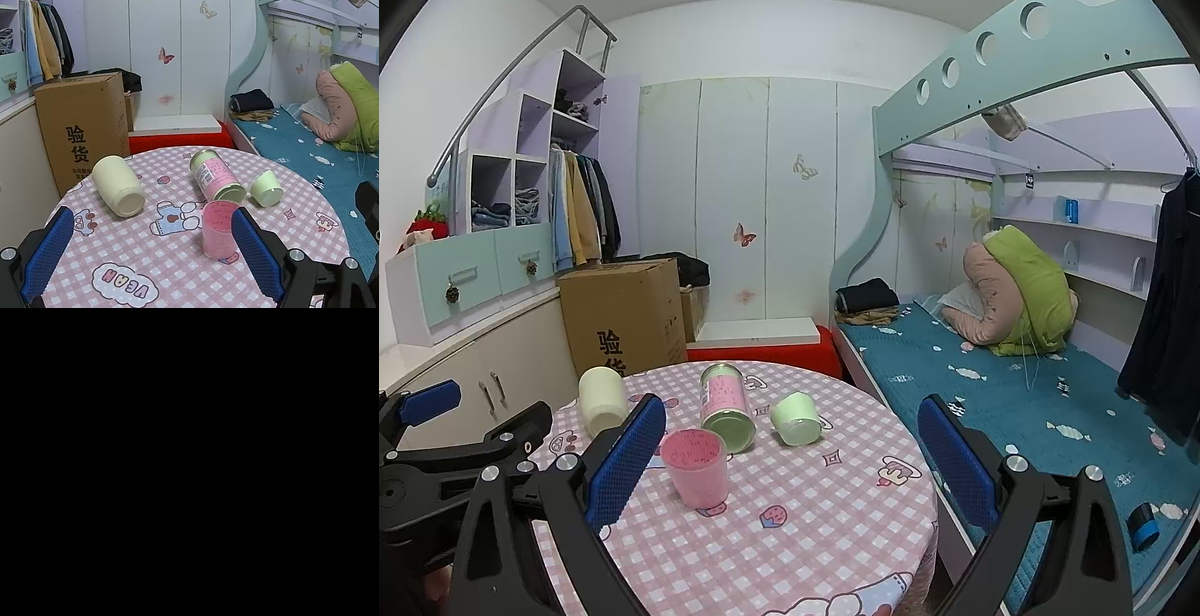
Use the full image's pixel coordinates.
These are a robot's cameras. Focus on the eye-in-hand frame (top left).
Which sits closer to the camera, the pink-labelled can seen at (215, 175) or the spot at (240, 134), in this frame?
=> the pink-labelled can seen at (215, 175)
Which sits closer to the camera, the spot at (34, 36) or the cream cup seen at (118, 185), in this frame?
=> the cream cup seen at (118, 185)
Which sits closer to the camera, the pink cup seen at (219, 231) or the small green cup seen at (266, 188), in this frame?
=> the pink cup
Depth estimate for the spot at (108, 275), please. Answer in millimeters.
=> around 262 mm
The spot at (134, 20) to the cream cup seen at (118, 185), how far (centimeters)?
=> around 154.5 cm
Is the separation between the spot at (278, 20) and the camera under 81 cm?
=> no
